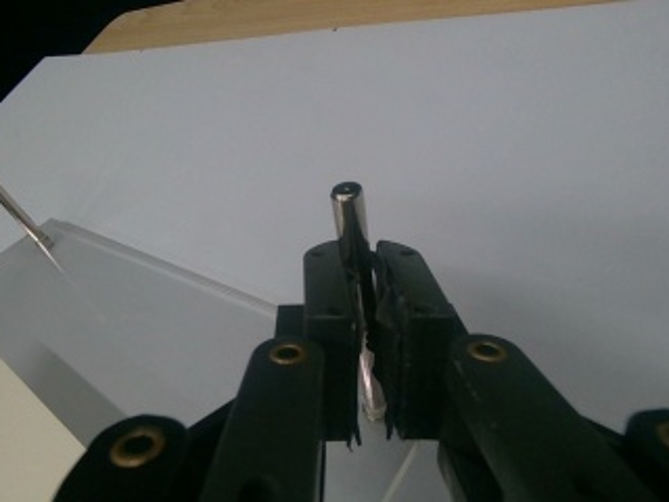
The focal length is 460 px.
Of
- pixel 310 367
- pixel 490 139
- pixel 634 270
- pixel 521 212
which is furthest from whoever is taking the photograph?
pixel 490 139

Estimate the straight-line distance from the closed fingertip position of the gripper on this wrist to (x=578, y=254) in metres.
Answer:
0.066

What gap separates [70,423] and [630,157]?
0.704 ft

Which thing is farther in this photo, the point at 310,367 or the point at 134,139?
the point at 134,139

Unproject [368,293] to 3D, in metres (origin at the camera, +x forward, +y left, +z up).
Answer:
(0.092, -0.007, -0.009)

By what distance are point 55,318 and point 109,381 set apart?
0.200 ft

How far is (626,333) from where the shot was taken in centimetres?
11.4

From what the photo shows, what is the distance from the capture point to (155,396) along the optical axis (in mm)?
162

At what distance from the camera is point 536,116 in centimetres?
16.1

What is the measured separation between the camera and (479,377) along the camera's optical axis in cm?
6.4

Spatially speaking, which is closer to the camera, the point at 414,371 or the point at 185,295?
the point at 414,371

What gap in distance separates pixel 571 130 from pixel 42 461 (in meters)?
0.216

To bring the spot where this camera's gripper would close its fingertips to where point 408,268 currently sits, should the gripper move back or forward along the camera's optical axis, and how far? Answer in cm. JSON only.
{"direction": "back", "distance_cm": 2.5}

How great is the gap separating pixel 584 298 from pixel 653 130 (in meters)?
0.061

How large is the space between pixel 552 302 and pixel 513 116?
74 millimetres

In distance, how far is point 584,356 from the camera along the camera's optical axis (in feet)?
0.377

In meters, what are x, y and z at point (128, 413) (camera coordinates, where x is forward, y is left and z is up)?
(0.162, 0.075, -0.059)

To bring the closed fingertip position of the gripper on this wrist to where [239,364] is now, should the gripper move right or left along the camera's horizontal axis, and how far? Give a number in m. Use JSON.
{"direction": "left", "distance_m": 0.037}

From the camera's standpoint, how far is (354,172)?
183mm

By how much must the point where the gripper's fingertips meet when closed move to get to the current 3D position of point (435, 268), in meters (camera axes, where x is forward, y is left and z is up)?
(0.032, -0.027, 0.001)

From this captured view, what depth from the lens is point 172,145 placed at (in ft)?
0.840

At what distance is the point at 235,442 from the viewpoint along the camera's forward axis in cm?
5.4

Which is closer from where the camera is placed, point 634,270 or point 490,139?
point 634,270

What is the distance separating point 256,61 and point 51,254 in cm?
16.1

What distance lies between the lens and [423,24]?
219 millimetres

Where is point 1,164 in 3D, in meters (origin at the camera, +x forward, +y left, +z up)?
(0.353, 0.268, 0.070)

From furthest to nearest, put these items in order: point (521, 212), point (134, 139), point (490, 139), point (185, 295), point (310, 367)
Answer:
1. point (134, 139)
2. point (185, 295)
3. point (490, 139)
4. point (521, 212)
5. point (310, 367)
